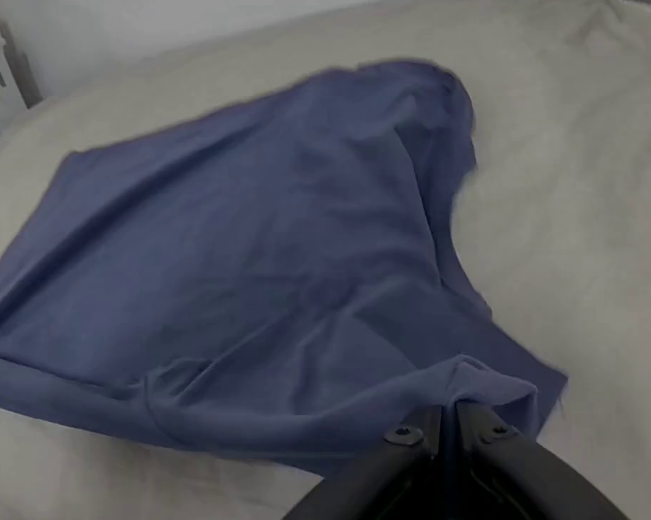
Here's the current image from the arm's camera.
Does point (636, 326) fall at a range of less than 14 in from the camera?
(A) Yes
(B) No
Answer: (A)
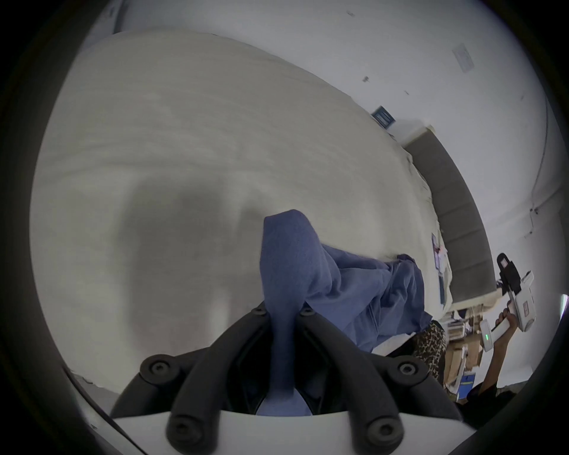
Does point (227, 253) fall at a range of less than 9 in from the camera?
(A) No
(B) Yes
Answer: (B)
